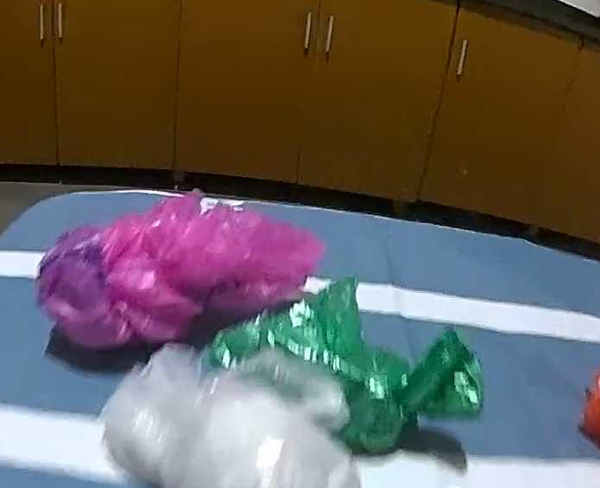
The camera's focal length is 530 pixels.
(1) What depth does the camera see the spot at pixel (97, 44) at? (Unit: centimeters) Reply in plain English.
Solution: Along the camera's viewing axis, the spot at pixel (97, 44) is 137.6 cm out.
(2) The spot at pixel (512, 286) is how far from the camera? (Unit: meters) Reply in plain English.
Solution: In camera coordinates, the spot at pixel (512, 286) has a depth of 0.361 m.
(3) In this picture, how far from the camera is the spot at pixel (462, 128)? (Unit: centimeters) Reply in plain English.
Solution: The distance from the camera to the spot at pixel (462, 128) is 152.2 cm.
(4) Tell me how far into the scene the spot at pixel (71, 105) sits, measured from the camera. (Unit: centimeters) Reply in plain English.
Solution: The z-distance from the camera to the spot at pixel (71, 105) is 145.7 cm.
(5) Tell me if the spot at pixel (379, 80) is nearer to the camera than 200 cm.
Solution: yes
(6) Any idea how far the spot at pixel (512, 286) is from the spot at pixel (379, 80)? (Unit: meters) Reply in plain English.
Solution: Going straight from the spot at pixel (512, 286) to the spot at pixel (379, 80) covers 1.208 m.
